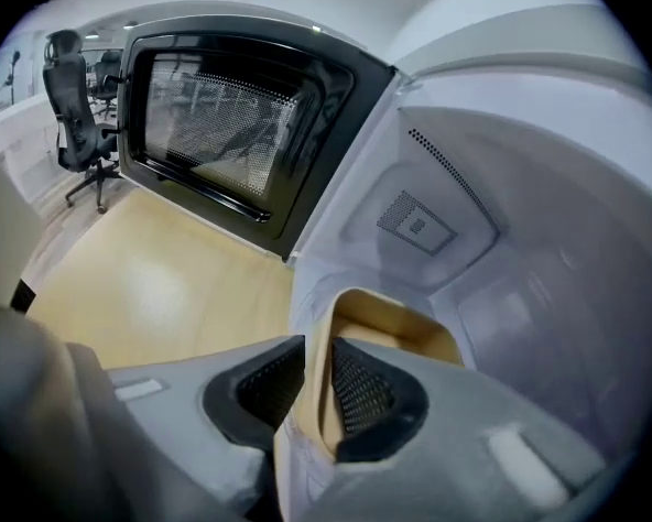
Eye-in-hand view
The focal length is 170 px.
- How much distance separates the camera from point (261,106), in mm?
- 125 mm
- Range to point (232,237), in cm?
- 22.9 cm
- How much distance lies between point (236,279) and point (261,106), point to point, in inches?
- 8.0 in
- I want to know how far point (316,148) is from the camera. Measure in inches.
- 5.8 in
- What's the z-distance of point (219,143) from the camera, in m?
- 0.155 m
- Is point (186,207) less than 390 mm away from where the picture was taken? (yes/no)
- yes
